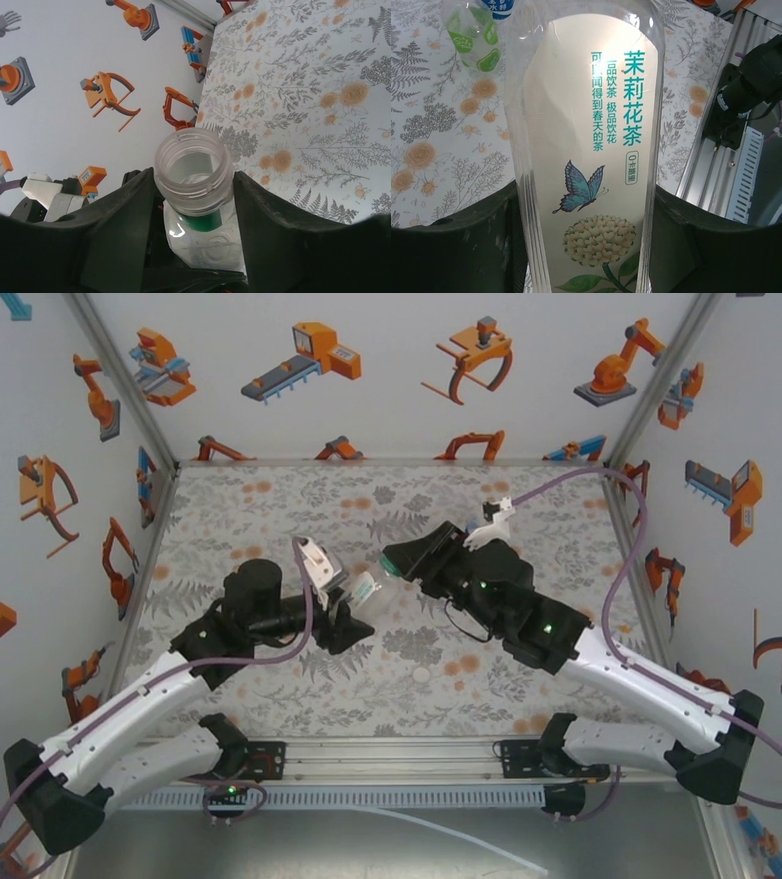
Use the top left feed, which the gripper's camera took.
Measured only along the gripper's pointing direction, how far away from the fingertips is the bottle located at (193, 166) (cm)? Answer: 1.5
